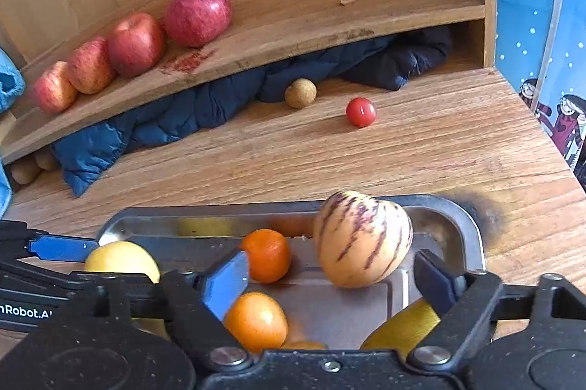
Assuming the striped melon at [361, 234] stays put, should the small brown fruit at [302, 94] be carried down or up in the picture to reach it?
Down.

Is the tiny red tomato at [361, 110] narrower than 6 cm or not? Write 1 for yes and 0 for no.
1

With the shiny metal tray at [186, 238] as the goal, is the required motion of the dark blue cloth at [385, 62] to the left or to the right in the image?
Left.

The tiny red tomato at [361, 110] is fixed. To meet it, should the striped melon at [361, 234] go farther from the camera or closer to the camera? Reply with one of those two words.
Farther.

Relative to the shiny metal tray at [186, 238], is the striped melon at [361, 234] farther from or closer to the camera?
Closer.

Is the striped melon at [361, 234] a place that the small brown fruit at [302, 94] reaches by moving closer to the camera or farther from the camera?
Closer.

